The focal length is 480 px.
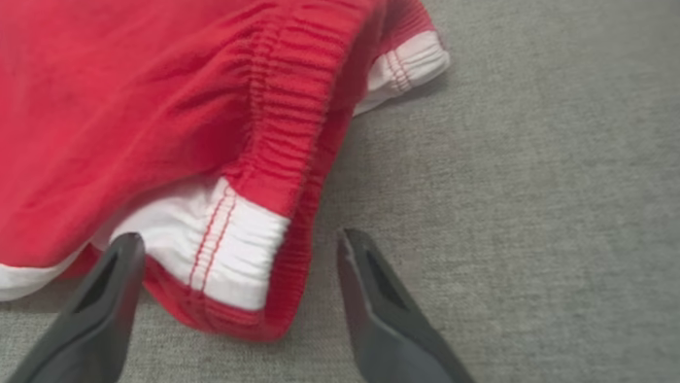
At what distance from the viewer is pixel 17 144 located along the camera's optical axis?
16.7 cm

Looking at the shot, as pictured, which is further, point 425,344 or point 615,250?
point 615,250

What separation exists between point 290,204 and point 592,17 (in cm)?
13.0

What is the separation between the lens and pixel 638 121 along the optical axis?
0.474 ft

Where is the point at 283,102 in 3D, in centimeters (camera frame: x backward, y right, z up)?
(-9.9, -1.2, 1.8)

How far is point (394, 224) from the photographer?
143mm

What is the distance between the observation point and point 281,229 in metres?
0.100

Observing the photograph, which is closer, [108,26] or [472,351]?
[472,351]

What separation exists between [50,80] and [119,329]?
5.05 inches

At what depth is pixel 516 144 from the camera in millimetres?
150

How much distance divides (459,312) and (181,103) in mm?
83

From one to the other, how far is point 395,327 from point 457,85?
10.7cm

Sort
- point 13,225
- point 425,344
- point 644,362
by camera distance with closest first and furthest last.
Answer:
point 425,344
point 644,362
point 13,225

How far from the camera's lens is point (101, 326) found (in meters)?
0.073

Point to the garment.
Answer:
(118, 79)

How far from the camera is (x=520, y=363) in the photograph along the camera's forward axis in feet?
0.374

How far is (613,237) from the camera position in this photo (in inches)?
4.99

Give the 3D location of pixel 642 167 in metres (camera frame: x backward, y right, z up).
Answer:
(-0.136, 0.074, 0.006)
